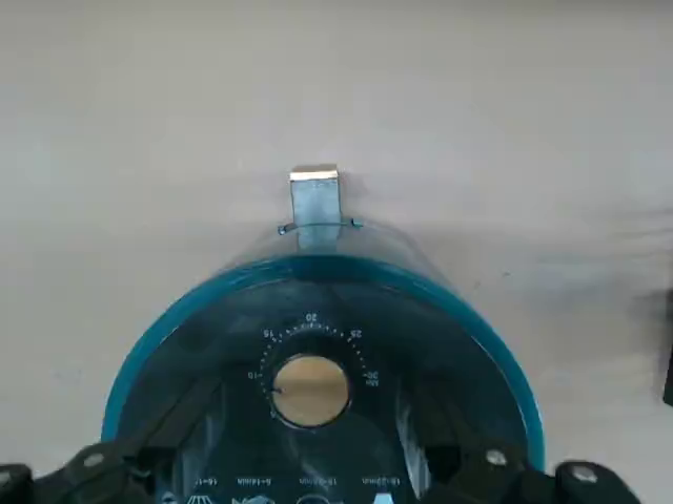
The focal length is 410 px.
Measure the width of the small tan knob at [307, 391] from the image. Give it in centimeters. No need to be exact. ~3 centimeters.
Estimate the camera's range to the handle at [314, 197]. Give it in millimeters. ~295 millimeters.
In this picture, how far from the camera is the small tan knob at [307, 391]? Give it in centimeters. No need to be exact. ~16 centimeters.
